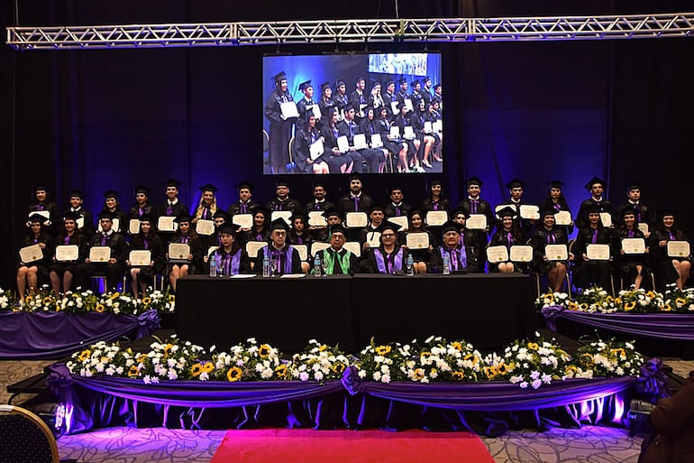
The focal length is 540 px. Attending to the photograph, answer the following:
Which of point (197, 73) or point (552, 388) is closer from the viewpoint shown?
point (552, 388)

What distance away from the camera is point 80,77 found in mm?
10445

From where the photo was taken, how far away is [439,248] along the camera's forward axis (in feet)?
25.4

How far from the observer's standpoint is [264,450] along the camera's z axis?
12.5ft

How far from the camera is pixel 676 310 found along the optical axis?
6.40 metres

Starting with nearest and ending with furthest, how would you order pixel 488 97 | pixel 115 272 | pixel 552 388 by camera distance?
1. pixel 552 388
2. pixel 115 272
3. pixel 488 97

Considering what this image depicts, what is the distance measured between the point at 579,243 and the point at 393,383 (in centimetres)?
550

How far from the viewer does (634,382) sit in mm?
4203

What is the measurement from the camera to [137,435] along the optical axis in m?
4.22

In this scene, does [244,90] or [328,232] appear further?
[244,90]

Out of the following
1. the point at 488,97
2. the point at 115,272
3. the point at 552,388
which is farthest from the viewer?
the point at 488,97

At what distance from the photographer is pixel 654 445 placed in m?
2.44

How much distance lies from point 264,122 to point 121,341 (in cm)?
479

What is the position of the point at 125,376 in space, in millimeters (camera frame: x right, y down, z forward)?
(-1772, 1162, 4348)

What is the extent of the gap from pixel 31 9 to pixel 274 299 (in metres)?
9.06

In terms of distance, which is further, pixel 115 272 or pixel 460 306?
pixel 115 272

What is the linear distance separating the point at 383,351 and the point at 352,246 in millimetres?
3267

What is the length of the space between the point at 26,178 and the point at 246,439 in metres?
8.65

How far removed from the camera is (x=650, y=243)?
27.3 feet

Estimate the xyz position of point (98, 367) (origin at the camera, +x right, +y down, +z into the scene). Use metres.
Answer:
(-1.98, 1.08, 4.32)

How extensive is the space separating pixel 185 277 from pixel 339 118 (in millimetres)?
5290

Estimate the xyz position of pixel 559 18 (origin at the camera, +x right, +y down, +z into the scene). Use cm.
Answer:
(317, -317, 810)

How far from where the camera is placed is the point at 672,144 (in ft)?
33.3
